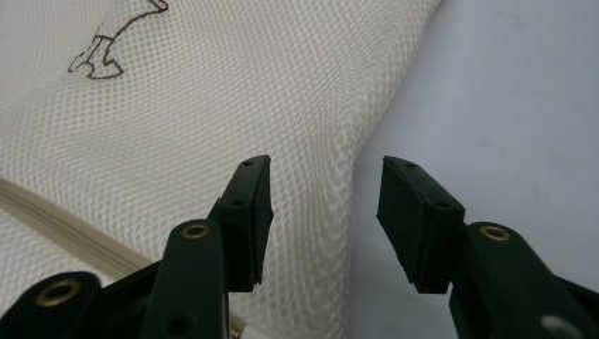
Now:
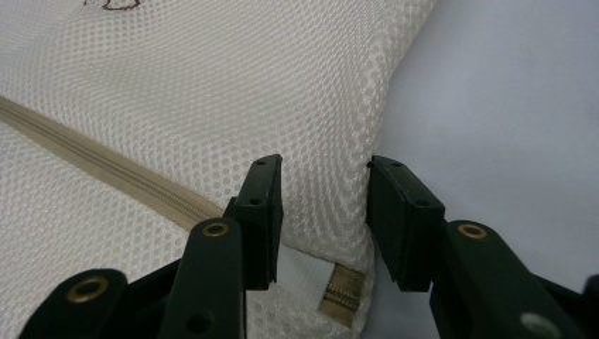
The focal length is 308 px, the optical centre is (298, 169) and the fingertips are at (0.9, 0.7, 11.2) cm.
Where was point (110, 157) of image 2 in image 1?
[88, 232]
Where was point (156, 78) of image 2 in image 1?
[137, 150]
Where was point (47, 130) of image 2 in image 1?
[23, 203]
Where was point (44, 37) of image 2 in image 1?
[26, 106]
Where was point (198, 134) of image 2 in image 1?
[175, 213]
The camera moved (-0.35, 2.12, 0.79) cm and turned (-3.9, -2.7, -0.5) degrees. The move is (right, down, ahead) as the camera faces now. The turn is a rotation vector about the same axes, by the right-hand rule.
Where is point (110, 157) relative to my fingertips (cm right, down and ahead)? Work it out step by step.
Same point in image 1: (88, 232)
Lens distortion: small
Corrected for the turn = (88, 232) rotated by (3.9, 2.7, 0.5) degrees = (110, 207)
Shift in y = 207 - 157 = 50 px
Pixels from centre = 207 - 169 = 38 px
Depth = (focal length · move down - pixels from centre · move ahead) / shift = (308 · 2.12 - 38 · 0.79) / 50 = (652.96 - 30.02) / 50 = 622.94 / 50 = 12.5 cm
Right of the camera = (x - centre x) · depth / focal length = (110 - 298) · 12.5 / 308 = -7.6 cm
Down from the camera = (y - centre y) · depth / focal length = (157 - 169) · 12.5 / 308 = -0.5 cm
From the fingertips = (right, down, depth) - fingertips = (-7.6, -0.5, 12.5) - (0.9, 0.7, 11.2) = (-8.5, -1.2, 1.3) cm
Between the fingers? no
